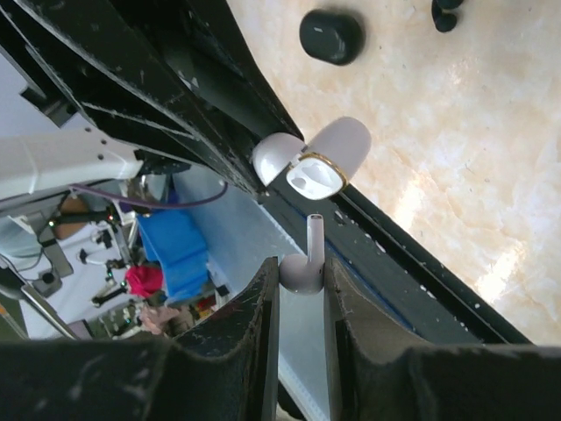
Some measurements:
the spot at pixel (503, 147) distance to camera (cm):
23.2
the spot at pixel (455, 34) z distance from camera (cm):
23.2
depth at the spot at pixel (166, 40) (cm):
16.1
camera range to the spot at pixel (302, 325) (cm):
62.1
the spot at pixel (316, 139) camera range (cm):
16.0
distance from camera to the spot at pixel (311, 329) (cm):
59.5
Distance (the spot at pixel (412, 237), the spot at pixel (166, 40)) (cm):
25.8
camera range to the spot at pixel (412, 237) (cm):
33.4
